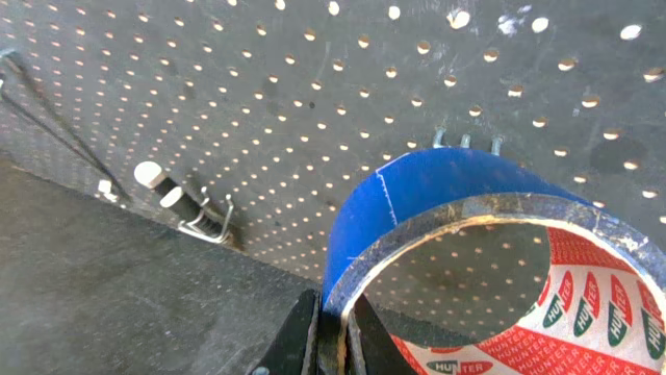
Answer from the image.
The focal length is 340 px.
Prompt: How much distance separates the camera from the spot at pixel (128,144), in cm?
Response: Roughly 31.5 cm

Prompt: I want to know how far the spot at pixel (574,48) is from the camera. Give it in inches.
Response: Roughly 4.6 in

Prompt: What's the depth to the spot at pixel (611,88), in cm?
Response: Roughly 12.2 cm

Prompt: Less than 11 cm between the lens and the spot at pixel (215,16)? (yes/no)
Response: No

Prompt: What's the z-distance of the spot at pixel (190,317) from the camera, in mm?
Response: Roughly 367 mm

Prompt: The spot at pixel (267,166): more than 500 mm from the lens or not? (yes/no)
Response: No

